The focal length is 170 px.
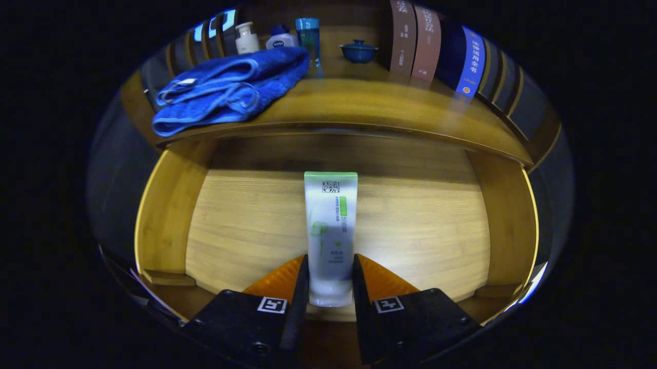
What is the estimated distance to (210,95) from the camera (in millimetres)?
94

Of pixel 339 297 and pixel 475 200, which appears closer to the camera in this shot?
pixel 339 297

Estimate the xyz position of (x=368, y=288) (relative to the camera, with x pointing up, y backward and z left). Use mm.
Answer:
(-65, -80, -21)

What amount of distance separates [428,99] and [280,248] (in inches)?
10.45

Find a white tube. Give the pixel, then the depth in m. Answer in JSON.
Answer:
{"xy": [330, 225], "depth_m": 0.122}

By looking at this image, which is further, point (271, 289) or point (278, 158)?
point (278, 158)

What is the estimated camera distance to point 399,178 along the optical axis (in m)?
0.225

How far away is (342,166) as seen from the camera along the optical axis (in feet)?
0.773

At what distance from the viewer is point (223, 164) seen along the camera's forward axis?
248 mm

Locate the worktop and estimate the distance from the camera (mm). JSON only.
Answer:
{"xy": [359, 110], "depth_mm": 118}

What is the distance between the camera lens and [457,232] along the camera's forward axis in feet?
0.594

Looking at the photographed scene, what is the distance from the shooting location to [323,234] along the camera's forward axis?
4.77 inches

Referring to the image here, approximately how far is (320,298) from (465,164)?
329mm

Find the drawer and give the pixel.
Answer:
[169, 220]

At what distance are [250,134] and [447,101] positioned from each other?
225 mm

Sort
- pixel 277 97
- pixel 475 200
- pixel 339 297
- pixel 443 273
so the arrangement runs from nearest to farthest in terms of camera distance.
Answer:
1. pixel 339 297
2. pixel 277 97
3. pixel 443 273
4. pixel 475 200

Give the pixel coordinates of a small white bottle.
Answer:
[247,38]

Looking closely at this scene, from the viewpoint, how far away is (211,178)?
236 mm

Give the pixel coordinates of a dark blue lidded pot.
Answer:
(359, 52)

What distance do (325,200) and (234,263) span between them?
0.163m

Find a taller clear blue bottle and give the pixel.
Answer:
[309,38]

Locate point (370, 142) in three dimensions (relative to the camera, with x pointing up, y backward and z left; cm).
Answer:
(9.1, -25.8, -6.3)

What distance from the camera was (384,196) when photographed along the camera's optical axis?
212 mm
